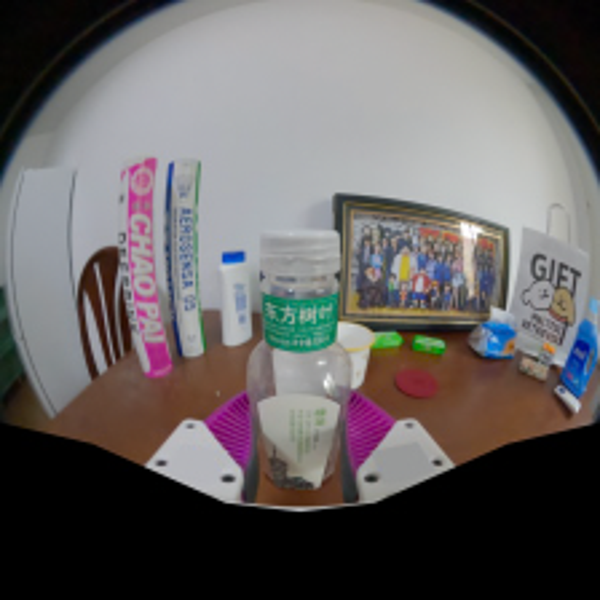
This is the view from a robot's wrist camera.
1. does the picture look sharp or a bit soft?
it's a bit soft and low-res, so the small print is hard to read.
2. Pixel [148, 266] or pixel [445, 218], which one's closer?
pixel [148, 266]
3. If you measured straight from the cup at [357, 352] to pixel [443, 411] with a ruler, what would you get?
18.3 cm
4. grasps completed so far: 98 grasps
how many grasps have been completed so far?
98 grasps have been completed so far.
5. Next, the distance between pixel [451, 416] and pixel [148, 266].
53.8 cm
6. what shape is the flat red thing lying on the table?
round, like a disc
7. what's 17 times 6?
it's 102
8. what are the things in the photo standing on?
they're on a brown table in front of a plain white wall.
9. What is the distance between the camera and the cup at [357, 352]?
33.3 cm
